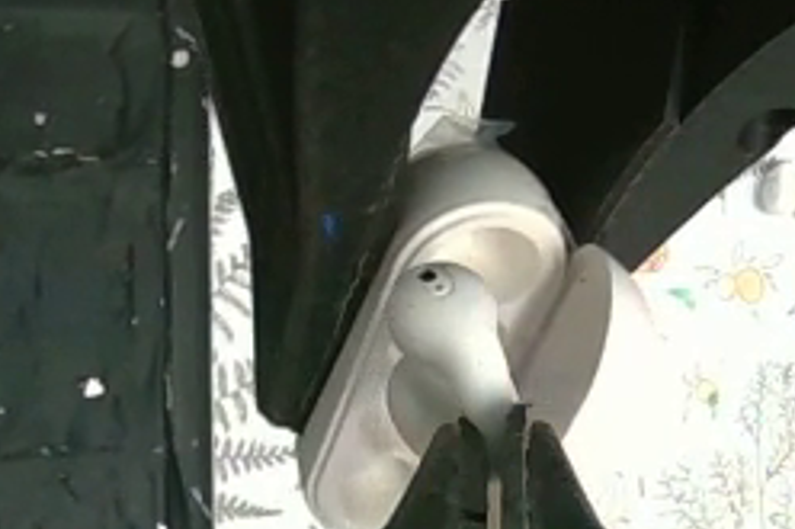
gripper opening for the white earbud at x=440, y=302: 11mm
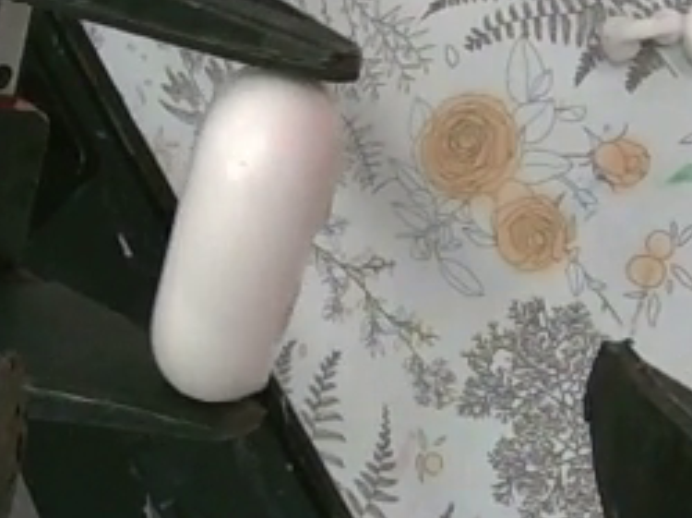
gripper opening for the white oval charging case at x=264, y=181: 25mm
